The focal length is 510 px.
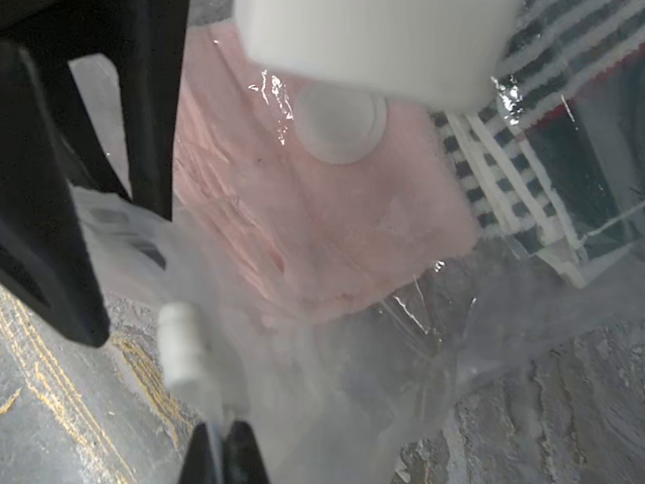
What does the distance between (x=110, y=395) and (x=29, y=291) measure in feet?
0.69

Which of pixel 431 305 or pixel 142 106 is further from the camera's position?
pixel 431 305

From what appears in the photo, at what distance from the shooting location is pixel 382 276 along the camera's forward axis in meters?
0.34

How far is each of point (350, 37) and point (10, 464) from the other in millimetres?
326

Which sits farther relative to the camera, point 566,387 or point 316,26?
point 566,387

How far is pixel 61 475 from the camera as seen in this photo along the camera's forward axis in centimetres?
29.2

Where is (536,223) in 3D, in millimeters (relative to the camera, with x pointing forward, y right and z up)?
(361, 133, 14)

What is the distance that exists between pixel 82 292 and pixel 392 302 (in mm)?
248

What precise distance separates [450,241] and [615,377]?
0.412ft

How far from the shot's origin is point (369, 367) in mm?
334

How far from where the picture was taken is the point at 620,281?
37.2 cm

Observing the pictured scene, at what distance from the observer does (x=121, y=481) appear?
29.9cm

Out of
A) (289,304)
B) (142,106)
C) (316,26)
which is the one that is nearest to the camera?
(316,26)

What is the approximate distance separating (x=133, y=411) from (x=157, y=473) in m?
0.04

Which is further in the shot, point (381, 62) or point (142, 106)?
point (142, 106)

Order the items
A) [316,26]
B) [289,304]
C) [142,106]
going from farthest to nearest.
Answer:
[289,304], [142,106], [316,26]

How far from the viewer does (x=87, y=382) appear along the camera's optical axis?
0.30 meters

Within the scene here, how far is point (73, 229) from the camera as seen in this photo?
0.337 feet

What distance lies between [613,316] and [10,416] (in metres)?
0.38

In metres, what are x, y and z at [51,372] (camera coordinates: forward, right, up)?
(0.293, -0.163, -0.073)

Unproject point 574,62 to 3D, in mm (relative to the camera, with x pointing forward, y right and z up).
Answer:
(372, 167, 117)

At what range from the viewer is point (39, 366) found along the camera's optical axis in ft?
0.96

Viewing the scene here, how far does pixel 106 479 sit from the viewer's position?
0.30 metres
